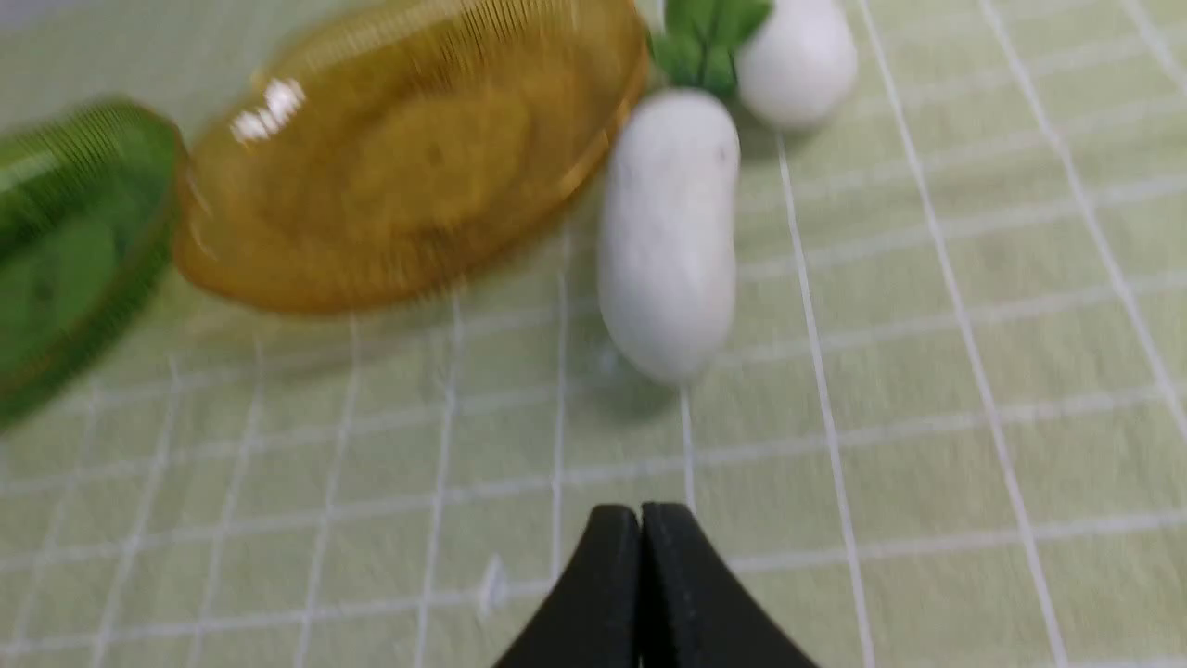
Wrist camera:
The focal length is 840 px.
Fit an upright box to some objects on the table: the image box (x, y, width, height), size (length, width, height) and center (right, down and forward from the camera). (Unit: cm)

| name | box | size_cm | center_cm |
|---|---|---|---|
| white oblong vegetable | [597, 90, 143, 295] | [10.5, 4.6, 5.3] | [3.1, -3.2, 30.7] |

